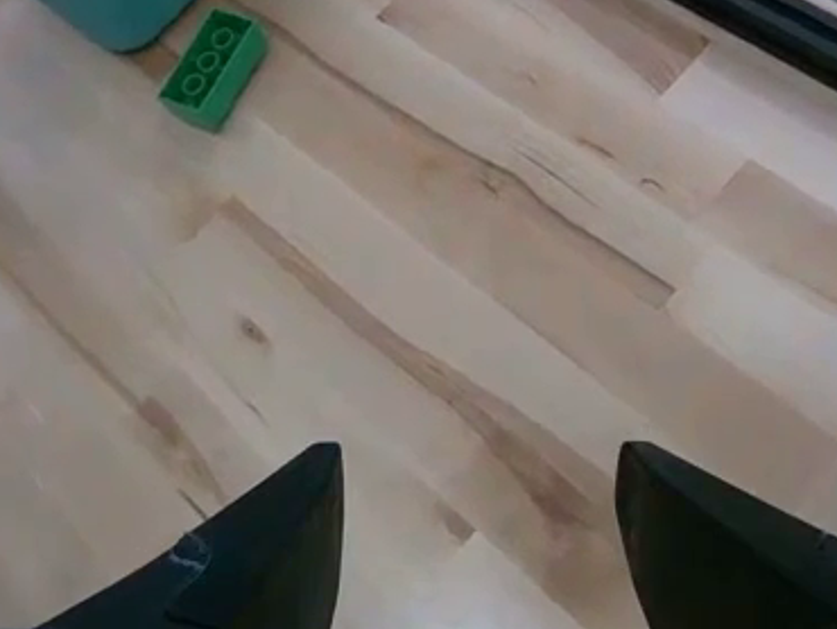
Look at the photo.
Query: Give the two-axis move, ignoring depth, that centers the gripper on the green block seen at (209, 80). No need to be exact. Don't use digits.
Result: fourteen centimetres left and five centimetres up
Query: tcp to the green block seen at (209, 80) along the approach axis, how far
No need to be exact. Don't use digits.
Result: thirty-five centimetres
